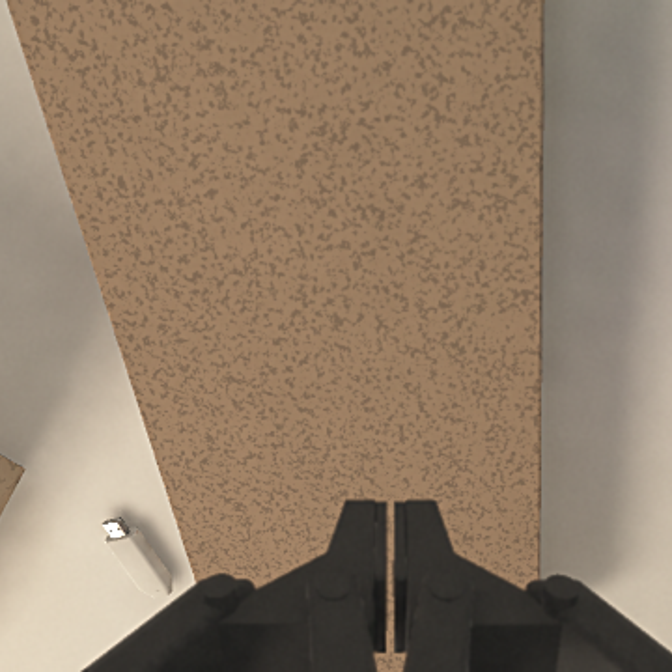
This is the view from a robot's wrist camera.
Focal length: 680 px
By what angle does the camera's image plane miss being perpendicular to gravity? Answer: 31 deg
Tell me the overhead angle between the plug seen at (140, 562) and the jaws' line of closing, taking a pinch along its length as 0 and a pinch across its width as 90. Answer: 69 deg
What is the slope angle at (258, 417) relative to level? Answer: 0 deg
